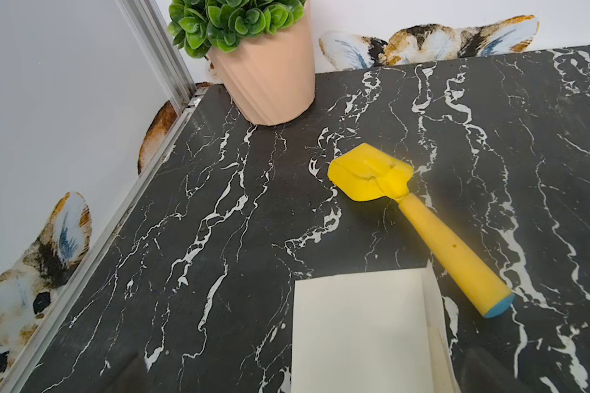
find the forward offset of the yellow toy shovel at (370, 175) from the fingertips along the tool axis
Give it in cm. Just the number. Answer: 21.0
gripper to the yellow toy shovel: go left or go right? Answer: right
